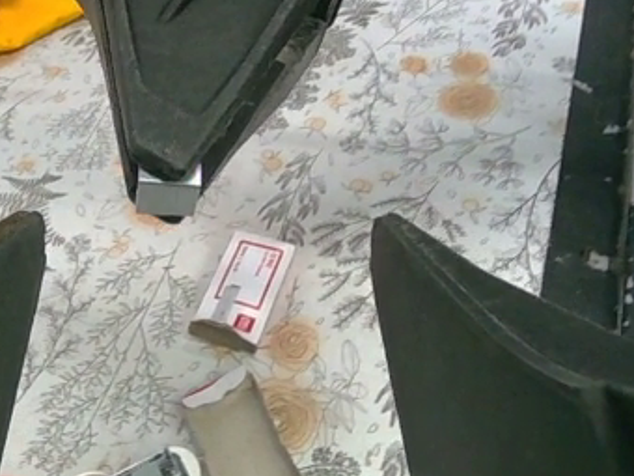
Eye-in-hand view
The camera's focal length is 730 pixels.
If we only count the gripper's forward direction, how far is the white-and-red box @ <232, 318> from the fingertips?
3.6 inches
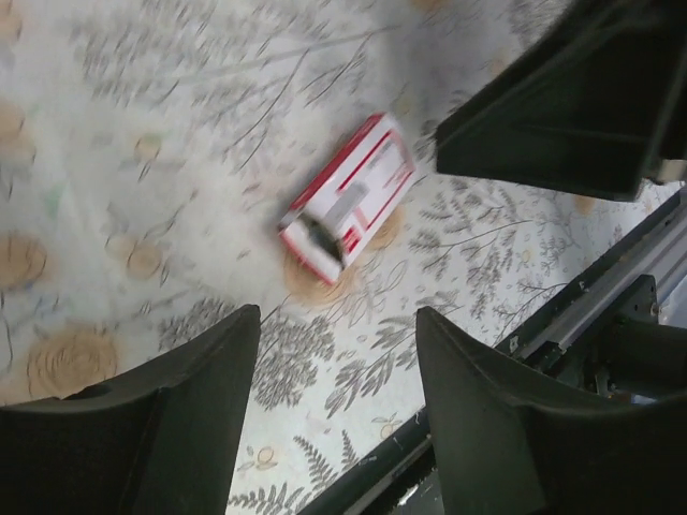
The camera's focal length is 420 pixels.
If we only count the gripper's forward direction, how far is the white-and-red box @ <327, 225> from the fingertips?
1.9 inches
